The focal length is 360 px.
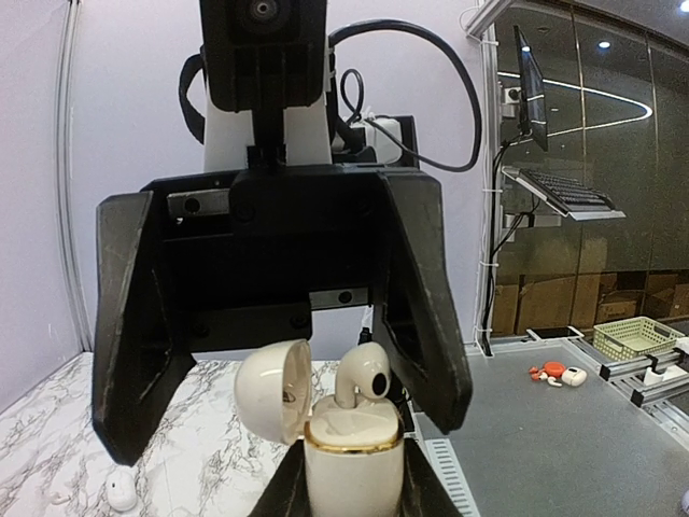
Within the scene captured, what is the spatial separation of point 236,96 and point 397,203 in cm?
6.1

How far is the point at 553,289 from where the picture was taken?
2507 millimetres

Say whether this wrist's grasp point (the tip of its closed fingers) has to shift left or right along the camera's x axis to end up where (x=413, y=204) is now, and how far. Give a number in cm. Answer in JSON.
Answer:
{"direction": "right", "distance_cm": 1.8}

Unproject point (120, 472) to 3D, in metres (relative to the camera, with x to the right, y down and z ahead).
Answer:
(-0.326, 0.292, 0.384)

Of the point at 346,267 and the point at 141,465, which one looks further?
the point at 141,465

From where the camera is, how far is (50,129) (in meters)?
0.639

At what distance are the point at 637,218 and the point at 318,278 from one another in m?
3.309

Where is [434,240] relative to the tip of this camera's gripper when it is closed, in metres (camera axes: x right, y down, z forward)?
(0.021, -0.060, 0.003)

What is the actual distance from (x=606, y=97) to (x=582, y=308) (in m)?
1.720

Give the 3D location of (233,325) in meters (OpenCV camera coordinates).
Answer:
(-0.045, 0.023, 0.133)

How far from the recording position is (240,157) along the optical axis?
13.5 centimetres

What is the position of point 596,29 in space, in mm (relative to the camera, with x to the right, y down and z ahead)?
(1981, -1897, 2033)

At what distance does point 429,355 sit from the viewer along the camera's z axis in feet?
0.268

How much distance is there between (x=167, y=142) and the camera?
706mm

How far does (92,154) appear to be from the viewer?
703mm

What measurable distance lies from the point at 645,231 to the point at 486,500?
316.3cm

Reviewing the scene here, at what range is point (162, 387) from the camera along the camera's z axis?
89 millimetres

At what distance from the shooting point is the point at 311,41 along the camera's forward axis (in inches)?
3.67

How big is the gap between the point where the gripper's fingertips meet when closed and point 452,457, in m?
0.441

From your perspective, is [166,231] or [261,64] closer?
[261,64]

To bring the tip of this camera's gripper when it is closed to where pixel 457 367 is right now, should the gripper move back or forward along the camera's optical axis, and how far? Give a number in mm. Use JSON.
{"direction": "back", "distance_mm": 22}

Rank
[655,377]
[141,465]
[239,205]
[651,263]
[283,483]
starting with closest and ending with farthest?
[283,483]
[239,205]
[141,465]
[655,377]
[651,263]

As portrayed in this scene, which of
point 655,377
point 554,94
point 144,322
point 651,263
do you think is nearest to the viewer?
point 144,322

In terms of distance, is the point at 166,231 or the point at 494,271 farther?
the point at 494,271

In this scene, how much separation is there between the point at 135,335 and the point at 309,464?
5.1 centimetres

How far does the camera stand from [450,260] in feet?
2.517
